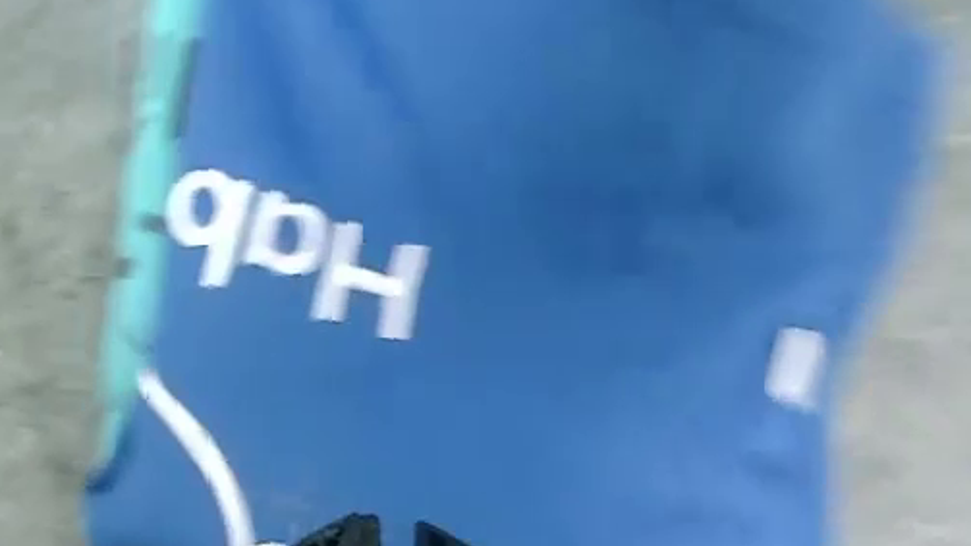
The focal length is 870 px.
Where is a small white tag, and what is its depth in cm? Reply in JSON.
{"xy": [800, 352], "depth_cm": 22.6}
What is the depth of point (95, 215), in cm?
19.1
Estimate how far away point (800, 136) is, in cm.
21.5
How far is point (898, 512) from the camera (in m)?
0.25
